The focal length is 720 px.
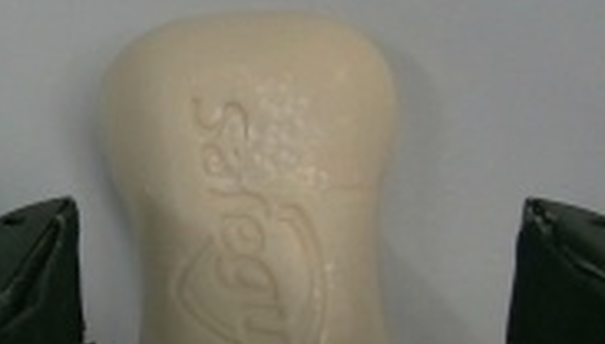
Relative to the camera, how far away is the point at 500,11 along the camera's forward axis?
5.98 inches

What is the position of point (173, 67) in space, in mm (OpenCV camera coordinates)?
(-20, -16, 113)

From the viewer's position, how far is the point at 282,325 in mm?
106

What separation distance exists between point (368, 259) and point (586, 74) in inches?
2.68

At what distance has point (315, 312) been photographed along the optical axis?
4.21 inches

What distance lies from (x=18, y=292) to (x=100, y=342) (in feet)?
0.214

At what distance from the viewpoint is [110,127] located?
11.7 cm

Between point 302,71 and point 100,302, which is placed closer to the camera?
point 302,71

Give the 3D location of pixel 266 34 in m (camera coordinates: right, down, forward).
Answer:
(-0.006, -0.022, 0.117)

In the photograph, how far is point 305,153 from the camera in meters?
0.111

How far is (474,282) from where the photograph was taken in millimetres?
143

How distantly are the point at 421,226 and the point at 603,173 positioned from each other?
3.8 cm

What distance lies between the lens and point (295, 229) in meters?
0.108

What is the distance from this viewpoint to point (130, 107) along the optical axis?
11.4cm

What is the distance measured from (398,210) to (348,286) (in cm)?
3.7

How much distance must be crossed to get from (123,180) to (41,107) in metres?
0.038

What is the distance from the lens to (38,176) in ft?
0.456

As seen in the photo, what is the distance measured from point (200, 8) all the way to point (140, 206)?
5.3cm

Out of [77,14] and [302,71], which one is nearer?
[302,71]

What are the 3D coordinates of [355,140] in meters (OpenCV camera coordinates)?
(0.008, -0.005, 0.114)
